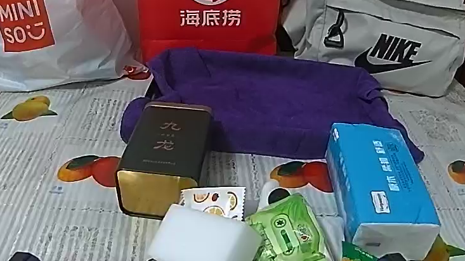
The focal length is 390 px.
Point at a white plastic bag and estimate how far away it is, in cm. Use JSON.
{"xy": [44, 20], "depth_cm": 48.6}
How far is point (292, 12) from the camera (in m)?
0.63
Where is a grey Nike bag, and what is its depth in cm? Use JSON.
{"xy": [375, 26], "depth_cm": 57.6}
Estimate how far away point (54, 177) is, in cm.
42.8
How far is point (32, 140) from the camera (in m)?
0.48
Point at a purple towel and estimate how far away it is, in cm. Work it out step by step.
Location: (277, 106)
Endpoints: (146, 93), (394, 118)
Apparent span = √((394 − 146)² + (118 − 93)²) = 249 px
True span ≈ 35.1 cm
Depth = focal length × true span / apparent span = 390 × 35.1 / 249 = 55.0 cm
